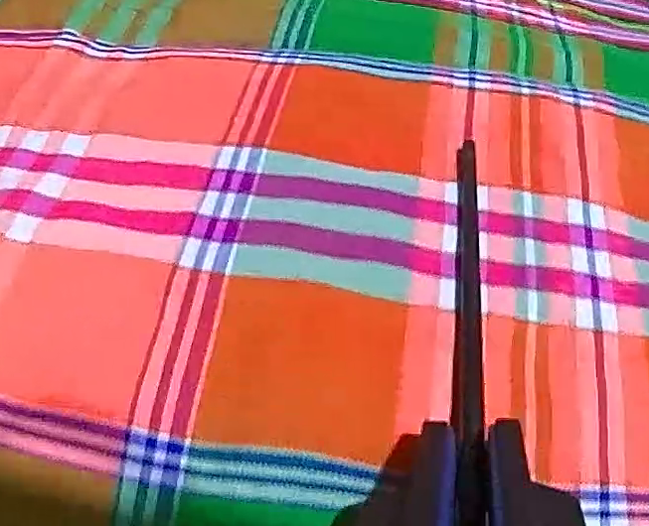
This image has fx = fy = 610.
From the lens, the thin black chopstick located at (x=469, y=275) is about 0.150 m away.
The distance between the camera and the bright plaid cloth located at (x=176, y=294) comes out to 0.143 m.
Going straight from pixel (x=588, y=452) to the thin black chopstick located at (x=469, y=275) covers 0.053 m.
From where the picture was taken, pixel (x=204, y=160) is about 0.169 m away.
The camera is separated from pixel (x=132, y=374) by 0.130 m.
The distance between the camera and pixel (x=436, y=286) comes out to 0.148 m.
